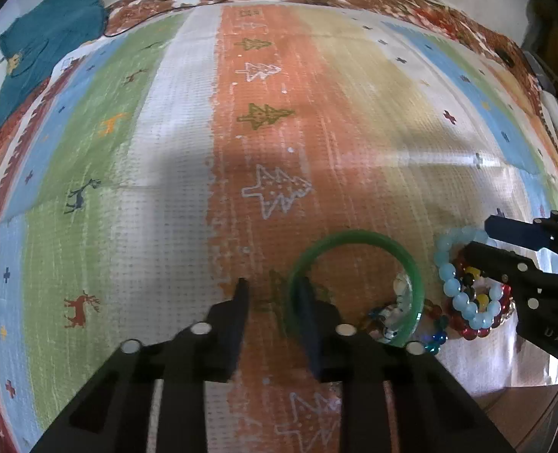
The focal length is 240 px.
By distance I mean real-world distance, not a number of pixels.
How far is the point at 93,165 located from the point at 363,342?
20.9 cm

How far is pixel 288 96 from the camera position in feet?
0.566

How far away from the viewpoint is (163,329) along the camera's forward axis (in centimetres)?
10.3

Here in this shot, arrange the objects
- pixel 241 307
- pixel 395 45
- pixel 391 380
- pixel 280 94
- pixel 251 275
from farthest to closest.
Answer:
pixel 395 45
pixel 280 94
pixel 251 275
pixel 241 307
pixel 391 380

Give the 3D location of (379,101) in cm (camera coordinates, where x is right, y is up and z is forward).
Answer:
(9.2, 11.4, 17.6)

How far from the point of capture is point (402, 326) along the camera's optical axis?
0.102 meters

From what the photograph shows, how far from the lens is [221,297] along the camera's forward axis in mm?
114

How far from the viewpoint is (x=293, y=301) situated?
0.116 metres

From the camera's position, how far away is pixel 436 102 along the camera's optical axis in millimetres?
185

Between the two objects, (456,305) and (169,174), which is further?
(169,174)

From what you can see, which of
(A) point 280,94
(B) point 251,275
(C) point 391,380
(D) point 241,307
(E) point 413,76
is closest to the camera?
(C) point 391,380

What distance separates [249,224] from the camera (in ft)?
0.429

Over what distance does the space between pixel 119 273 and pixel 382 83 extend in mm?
275

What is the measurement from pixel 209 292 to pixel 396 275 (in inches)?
4.19

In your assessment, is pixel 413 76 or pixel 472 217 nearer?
pixel 472 217

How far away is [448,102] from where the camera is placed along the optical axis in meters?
0.190

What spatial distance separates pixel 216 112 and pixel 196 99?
0.028 m

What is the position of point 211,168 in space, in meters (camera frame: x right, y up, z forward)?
(-0.043, 0.037, 0.142)

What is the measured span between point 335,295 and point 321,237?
33 mm

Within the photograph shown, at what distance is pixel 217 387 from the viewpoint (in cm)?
9.3

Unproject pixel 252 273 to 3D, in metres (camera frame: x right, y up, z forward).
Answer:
(-0.014, -0.025, 0.120)

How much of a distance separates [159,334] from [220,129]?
0.138m

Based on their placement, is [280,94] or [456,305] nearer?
[456,305]
